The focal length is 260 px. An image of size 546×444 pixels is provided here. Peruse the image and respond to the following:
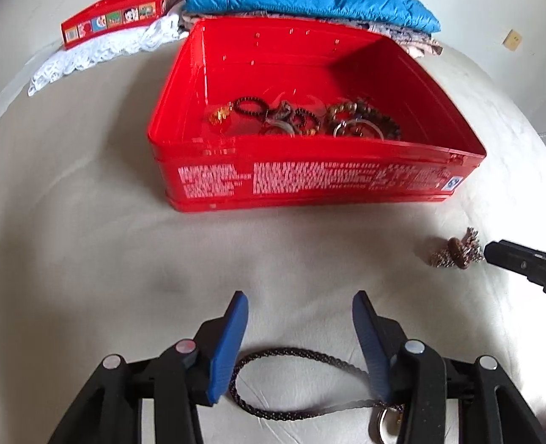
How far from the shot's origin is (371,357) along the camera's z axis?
8.0cm

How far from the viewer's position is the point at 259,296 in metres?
0.155

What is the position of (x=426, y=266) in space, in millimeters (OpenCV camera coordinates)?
(118, 33, 175)

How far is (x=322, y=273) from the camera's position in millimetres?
166

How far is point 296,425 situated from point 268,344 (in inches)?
2.13

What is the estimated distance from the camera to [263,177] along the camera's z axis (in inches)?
6.15

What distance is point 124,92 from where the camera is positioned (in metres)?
0.251

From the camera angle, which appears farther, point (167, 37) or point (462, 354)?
point (167, 37)

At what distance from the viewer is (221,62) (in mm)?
283

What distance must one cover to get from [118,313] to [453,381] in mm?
179

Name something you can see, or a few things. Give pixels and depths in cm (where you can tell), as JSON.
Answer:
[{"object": "brown ring", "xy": [455, 250]}, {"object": "red lid", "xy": [121, 20]}, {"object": "dark braided cord necklace", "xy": [294, 380]}, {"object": "red box", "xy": [311, 180], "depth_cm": 16.4}, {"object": "metal pendant", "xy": [383, 427], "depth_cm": 11.5}]

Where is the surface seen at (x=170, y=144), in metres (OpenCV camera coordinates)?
(-0.053, -0.040, 0.123)

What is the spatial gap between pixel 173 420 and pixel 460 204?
0.909 ft

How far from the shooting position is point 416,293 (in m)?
0.163

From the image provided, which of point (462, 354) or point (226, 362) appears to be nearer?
point (226, 362)

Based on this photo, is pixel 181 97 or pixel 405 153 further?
pixel 181 97

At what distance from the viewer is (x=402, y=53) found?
0.788 ft

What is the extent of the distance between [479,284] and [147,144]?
0.321 meters
